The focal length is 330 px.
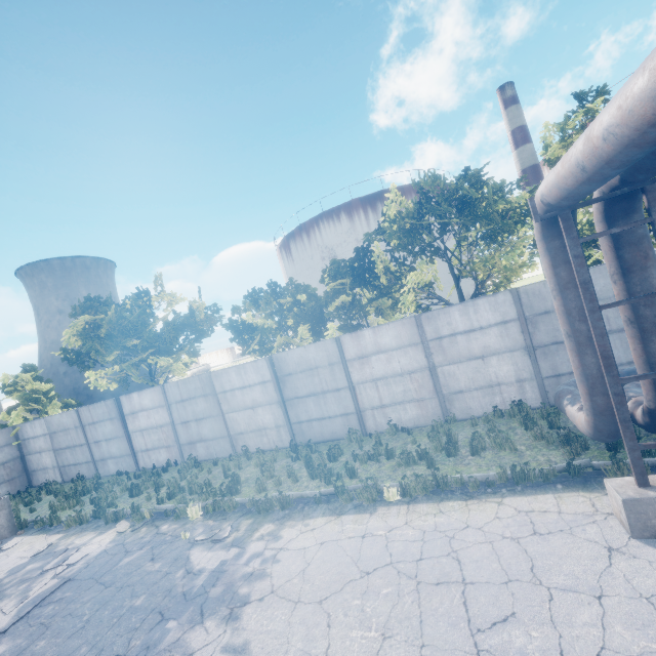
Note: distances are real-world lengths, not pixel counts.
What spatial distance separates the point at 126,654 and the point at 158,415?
10990 mm

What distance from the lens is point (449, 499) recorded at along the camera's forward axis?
22.3 feet

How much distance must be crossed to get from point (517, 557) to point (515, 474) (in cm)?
196

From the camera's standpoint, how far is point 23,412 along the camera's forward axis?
19.6 meters

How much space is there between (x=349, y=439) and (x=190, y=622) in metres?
6.93

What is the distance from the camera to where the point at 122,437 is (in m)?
15.9

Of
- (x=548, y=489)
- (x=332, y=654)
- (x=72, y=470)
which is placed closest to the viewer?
(x=332, y=654)

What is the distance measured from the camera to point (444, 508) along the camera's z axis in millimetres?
6539

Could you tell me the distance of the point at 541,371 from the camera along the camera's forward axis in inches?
385

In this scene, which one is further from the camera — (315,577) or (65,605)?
(65,605)

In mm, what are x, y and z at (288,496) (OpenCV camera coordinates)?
(-996, 4257, 8281)

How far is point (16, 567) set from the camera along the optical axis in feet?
30.7

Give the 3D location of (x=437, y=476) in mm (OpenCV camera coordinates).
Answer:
(2605, 3535, 7828)

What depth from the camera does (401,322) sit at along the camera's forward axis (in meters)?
11.1

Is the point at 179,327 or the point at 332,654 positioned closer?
the point at 332,654

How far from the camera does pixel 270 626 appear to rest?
4949 mm

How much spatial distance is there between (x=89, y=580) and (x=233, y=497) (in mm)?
3582

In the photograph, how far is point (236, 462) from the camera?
485 inches

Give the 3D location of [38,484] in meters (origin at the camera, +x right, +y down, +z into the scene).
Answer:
(-16.44, 8.88, 18.62)

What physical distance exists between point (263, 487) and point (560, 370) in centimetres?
935

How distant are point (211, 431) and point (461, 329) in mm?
10926

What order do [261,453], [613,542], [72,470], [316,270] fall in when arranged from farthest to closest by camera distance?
[316,270] → [72,470] → [261,453] → [613,542]

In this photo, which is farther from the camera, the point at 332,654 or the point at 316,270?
the point at 316,270
